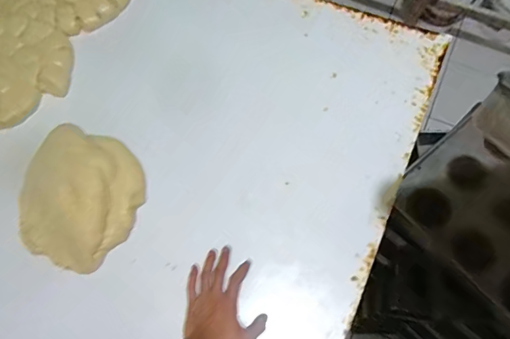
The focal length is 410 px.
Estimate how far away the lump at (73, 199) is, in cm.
73.4
